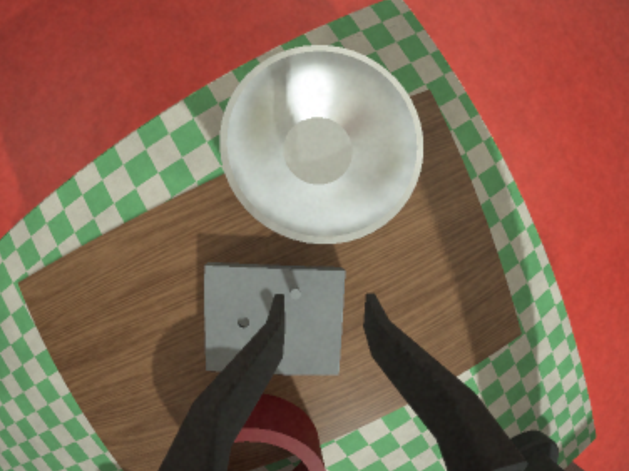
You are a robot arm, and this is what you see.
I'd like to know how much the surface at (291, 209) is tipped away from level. 46 deg.
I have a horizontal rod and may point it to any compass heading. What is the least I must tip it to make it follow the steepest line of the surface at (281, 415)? 90 deg.
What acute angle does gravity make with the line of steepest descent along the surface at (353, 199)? 47 deg.
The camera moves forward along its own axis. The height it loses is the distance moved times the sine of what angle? 83 deg.
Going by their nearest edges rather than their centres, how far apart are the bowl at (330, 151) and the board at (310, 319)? 26 mm.
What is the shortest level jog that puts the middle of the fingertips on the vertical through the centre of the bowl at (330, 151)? 90 mm.
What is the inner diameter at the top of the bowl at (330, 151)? 111 mm.
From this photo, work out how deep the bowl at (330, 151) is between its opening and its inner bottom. 35 mm.
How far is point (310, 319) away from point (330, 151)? 111 mm.
